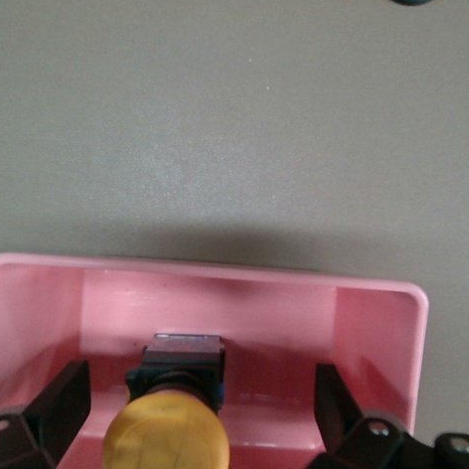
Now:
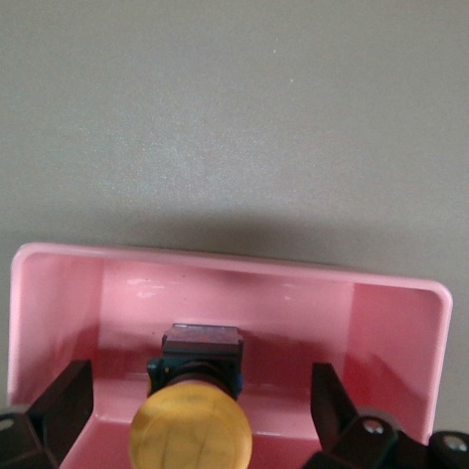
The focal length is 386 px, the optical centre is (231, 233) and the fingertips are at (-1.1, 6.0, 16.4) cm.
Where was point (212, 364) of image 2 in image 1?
[192, 373]
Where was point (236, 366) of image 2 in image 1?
[217, 375]
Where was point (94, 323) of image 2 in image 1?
[74, 333]
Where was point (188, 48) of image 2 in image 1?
[164, 57]
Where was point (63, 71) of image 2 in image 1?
[39, 82]
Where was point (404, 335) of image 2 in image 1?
[385, 338]
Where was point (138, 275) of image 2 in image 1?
[119, 285]
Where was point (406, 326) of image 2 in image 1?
[386, 329]
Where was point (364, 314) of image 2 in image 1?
[346, 318]
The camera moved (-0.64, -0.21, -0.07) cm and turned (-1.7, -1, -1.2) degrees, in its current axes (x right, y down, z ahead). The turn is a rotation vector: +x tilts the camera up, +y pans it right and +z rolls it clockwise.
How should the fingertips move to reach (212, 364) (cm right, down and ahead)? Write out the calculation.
Match in image 1: (192, 373)
Lens distortion: small
Corrected for the turn = (192, 373) rotated by (1.7, 1, 1.2) degrees = (196, 359)
Parallax in x = 196 - 212 = -16 px
Pixels from centre = 196 - 231 = -35 px
Depth = (focal length * move right - pixels from centre * move ahead) / parallax = (386 * (-0.64) - (-35) * (-0.07)) / (-16) = (-247.04 - 2.45) / (-16) = -249.49 / (-16) = 15.6 cm
Right of the camera = (x - centre x) * depth / focal length = (212 - 231) * 15.6 / 386 = -0.8 cm
Down from the camera = (y - centre y) * depth / focal length = (364 - 233) * 15.6 / 386 = 5.3 cm
Offset = (right, down, depth) - fingertips = (-0.8, 5.3, 15.6) - (-1.1, 6.0, 16.4) = (0.3, -0.7, -0.8) cm
Is that point where the fingertips would close? yes
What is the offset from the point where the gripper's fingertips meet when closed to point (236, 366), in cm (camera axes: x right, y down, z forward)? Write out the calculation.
Match in image 1: (217, 375)
Lens distortion: small
Corrected for the turn = (217, 375) rotated by (1.7, 1, 1.2) degrees = (221, 362)
Parallax in x = 221 - 236 = -15 px
Pixels from centre = 221 - 231 = -10 px
Depth = (focal length * move right - pixels from centre * move ahead) / parallax = (386 * (-0.64) - (-10) * (-0.07)) / (-15) = (-247.04 - 0.7) / (-15) = -247.74 / (-15) = 16.5 cm
Right of the camera = (x - centre x) * depth / focal length = (236 - 231) * 16.5 / 386 = 0.2 cm
Down from the camera = (y - centre y) * depth / focal length = (366 - 233) * 16.5 / 386 = 5.7 cm
Offset = (right, down, depth) - fingertips = (0.2, 5.7, 16.5) - (-1.1, 6.0, 16.4) = (1.3, -0.3, 0.1) cm
Is that point where the fingertips would close? yes
